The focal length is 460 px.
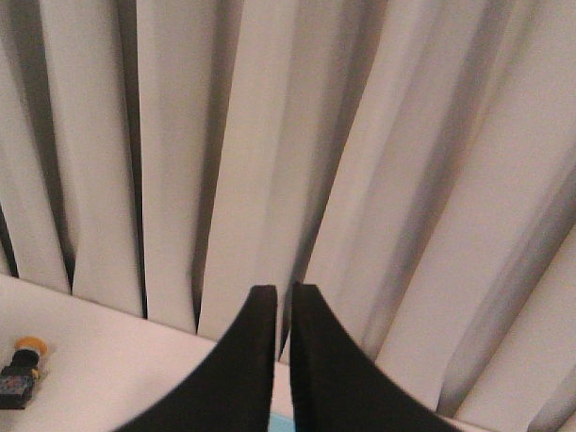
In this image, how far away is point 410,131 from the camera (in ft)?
1.43

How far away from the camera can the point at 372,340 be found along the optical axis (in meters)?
0.63

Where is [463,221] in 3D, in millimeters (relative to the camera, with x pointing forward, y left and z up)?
(459, -172, -5)

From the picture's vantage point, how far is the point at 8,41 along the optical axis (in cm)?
49.0

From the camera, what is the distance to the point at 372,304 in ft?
1.91

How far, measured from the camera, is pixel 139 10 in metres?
0.41

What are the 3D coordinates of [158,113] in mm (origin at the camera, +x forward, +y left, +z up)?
(472, 132, 104)

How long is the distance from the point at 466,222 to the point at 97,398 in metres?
0.47

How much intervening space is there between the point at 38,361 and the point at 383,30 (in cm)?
56.6

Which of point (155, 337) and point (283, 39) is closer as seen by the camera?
point (283, 39)

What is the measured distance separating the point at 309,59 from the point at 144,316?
1.536 feet

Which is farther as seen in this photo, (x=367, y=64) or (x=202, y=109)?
(x=202, y=109)

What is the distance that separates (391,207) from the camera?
0.49 metres

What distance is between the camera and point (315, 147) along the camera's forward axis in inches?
18.64

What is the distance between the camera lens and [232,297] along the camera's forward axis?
0.61m

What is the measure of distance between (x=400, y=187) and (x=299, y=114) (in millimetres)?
127

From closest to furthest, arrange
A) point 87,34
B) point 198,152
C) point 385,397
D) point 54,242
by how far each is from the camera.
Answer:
point 385,397
point 87,34
point 198,152
point 54,242

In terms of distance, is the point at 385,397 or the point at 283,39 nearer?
the point at 385,397

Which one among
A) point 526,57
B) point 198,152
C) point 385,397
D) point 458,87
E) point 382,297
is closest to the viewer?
point 385,397

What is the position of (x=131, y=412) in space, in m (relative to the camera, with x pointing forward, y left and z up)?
(0.568, 0.189, -0.237)

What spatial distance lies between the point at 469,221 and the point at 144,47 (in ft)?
1.15

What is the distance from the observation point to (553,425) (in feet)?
2.01

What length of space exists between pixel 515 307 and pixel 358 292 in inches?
6.85
